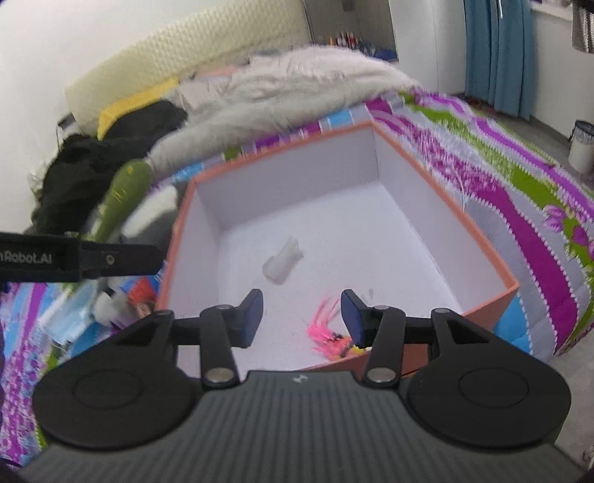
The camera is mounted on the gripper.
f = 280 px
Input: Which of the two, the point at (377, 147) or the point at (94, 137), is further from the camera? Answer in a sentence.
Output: Ranking the point at (377, 147) and the point at (94, 137) by depth, the farther comes out as the point at (94, 137).
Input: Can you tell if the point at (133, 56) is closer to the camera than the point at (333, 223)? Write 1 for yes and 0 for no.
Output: 0
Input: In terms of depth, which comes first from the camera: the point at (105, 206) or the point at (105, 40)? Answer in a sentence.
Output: Between the point at (105, 40) and the point at (105, 206), the nearer to the camera turns out to be the point at (105, 206).
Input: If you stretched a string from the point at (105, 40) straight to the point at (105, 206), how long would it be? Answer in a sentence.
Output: The point at (105, 40) and the point at (105, 206) sit about 179.4 cm from each other.
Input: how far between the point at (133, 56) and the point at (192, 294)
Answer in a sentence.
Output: Between the point at (133, 56) and the point at (192, 294), the distance is 188.1 cm.
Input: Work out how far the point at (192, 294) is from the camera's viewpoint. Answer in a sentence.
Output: From the lens, the point at (192, 294) is about 30.8 cm away.
